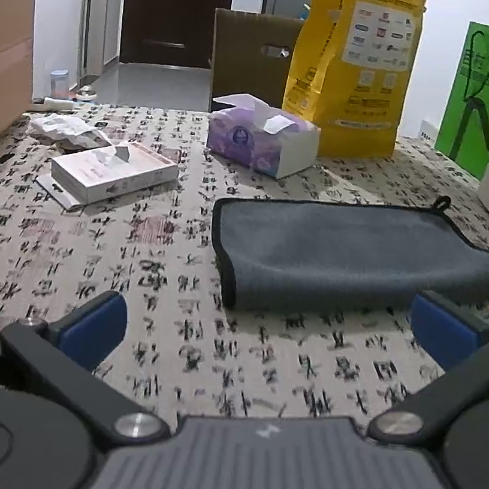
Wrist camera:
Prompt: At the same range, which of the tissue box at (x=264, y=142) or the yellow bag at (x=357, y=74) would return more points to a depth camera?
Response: the yellow bag

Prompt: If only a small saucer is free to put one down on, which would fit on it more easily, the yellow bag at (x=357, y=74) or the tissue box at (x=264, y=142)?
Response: the tissue box

